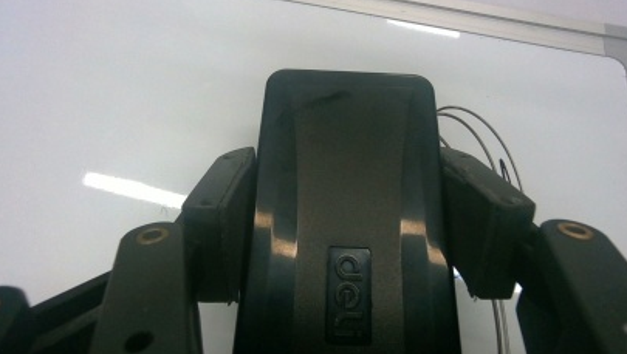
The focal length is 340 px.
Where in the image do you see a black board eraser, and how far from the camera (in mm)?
[347, 121], 89 mm

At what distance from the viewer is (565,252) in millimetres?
60

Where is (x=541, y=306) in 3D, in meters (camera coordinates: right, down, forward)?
(0.043, 0.024, 0.062)

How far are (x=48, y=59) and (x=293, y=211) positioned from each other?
136mm

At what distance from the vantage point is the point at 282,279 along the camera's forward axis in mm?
74

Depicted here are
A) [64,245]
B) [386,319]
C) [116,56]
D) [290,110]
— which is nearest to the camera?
[386,319]

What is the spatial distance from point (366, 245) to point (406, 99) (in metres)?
0.041

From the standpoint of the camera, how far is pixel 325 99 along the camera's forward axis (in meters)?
0.091

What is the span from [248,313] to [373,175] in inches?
1.68

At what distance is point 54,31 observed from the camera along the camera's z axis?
148 millimetres

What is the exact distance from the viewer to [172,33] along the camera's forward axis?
148 millimetres

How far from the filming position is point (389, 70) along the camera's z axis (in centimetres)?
14.0

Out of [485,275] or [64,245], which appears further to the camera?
[64,245]

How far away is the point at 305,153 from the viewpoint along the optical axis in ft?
0.281

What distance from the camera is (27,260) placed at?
10.9cm

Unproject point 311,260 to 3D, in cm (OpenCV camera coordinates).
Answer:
(0.0, 1.9, 7.5)

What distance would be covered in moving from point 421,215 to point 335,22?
0.107 meters
